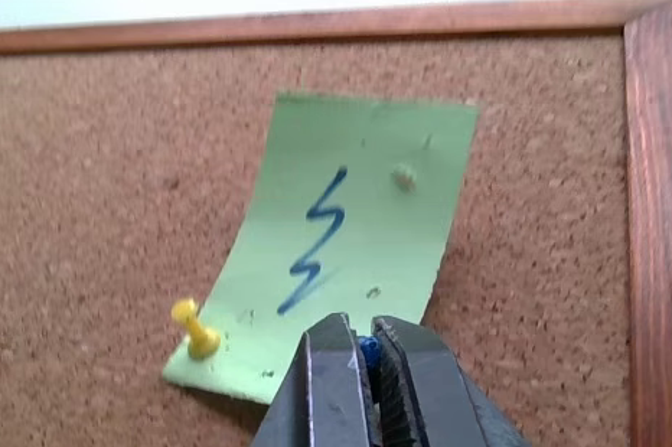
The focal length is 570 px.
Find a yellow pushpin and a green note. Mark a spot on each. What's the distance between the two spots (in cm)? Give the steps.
Yellow pushpin: pixel (191, 329), depth ≈ 12.1 cm
Green note: pixel (345, 238), depth ≈ 13.1 cm
Gap in the image plane ≈ 4.0 cm
Depth gap = 13.1 − 12.1 = 1.0 cm
Distance = √(gap in the image plane² + depth gap²) = √(4.0² + 1.0²) = 4.1 cm
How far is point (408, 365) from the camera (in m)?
0.078
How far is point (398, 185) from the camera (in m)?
0.125
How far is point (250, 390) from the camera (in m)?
0.116
